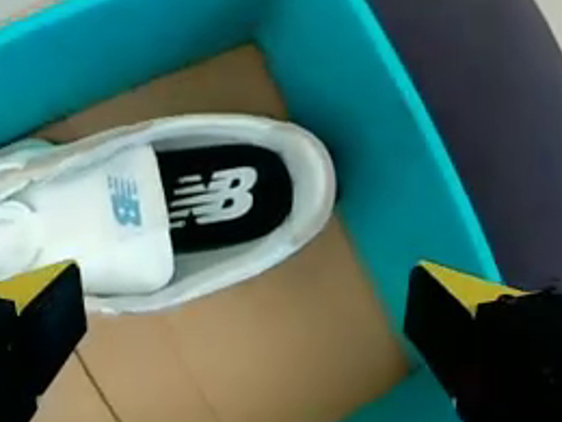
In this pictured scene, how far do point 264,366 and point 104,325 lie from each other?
0.112 m

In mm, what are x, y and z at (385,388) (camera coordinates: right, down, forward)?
(82, 142, 334)

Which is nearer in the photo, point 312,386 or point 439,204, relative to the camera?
point 439,204

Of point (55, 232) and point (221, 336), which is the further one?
point (221, 336)

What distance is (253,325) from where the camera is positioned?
0.310 metres

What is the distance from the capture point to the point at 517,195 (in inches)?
14.93

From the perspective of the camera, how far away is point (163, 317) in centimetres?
29.5

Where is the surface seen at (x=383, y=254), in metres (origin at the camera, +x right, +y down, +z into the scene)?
(0.067, 0.030, 0.297)

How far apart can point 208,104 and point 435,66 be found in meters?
0.199

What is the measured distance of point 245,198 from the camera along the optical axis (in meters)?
0.264

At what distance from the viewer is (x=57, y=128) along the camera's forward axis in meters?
0.276

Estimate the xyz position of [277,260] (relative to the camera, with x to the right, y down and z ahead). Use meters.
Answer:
(-0.001, 0.024, 0.221)

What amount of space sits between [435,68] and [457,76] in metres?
0.023

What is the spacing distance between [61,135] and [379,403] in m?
0.298

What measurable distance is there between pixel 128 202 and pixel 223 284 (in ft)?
0.202

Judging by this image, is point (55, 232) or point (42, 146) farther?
point (42, 146)

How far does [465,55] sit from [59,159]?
0.345 m

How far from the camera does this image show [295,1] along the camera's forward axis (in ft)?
0.757

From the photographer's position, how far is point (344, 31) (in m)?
0.206

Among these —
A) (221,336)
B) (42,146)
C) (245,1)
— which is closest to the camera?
(245,1)

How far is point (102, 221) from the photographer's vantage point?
0.196 metres

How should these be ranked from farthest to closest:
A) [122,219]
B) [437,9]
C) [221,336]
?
1. [437,9]
2. [221,336]
3. [122,219]

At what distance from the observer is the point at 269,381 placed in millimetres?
312
